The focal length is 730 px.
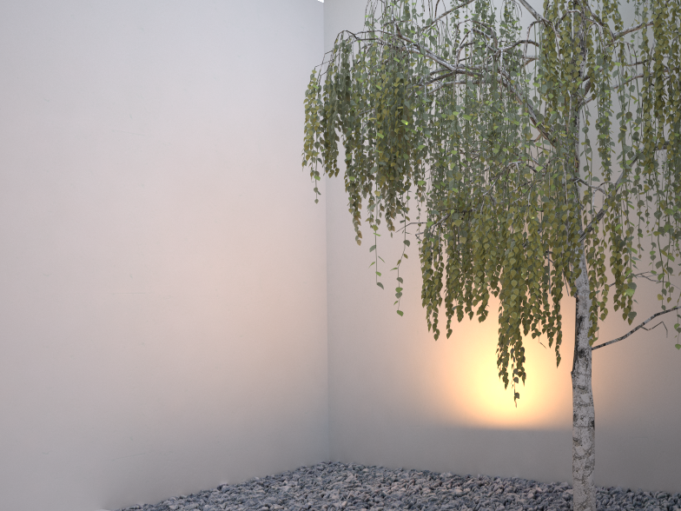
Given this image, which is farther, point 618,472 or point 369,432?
point 369,432

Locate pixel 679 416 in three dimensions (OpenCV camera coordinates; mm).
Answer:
(1656, 805, 3330)

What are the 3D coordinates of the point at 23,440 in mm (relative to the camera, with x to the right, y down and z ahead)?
(-1445, 899, 4082)

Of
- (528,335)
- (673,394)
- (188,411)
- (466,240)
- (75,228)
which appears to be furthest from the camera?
(188,411)

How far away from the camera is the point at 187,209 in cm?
475

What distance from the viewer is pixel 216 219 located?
4.86 m

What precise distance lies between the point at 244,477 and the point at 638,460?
2.46m

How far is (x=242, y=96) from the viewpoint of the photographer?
16.6 ft

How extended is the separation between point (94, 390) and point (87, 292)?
0.51 metres

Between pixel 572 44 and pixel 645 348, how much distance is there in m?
1.70

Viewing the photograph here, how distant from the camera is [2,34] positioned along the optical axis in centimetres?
422

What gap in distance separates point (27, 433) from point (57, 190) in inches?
47.3

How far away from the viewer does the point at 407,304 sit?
478 cm

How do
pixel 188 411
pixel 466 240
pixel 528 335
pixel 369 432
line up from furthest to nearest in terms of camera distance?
pixel 369 432, pixel 188 411, pixel 528 335, pixel 466 240

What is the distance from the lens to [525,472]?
4014 mm

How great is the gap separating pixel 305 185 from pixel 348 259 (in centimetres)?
59

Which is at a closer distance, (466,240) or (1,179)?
(466,240)

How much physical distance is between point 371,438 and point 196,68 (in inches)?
99.9

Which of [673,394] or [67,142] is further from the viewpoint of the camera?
[67,142]

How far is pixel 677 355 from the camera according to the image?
11.0ft

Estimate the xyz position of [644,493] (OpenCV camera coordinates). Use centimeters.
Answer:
(149, 119, 336)

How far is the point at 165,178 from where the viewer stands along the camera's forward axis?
184 inches

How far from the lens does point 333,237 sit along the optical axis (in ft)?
17.5
